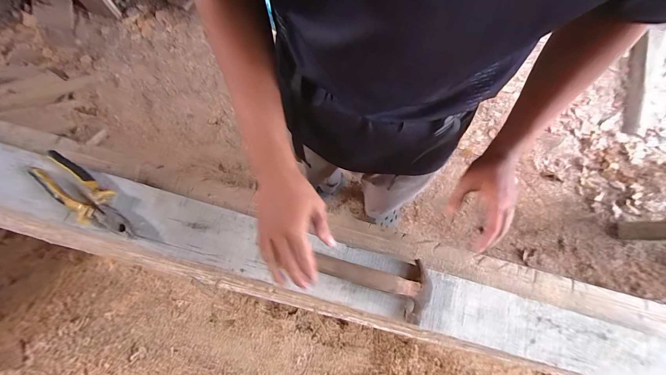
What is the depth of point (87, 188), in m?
0.44
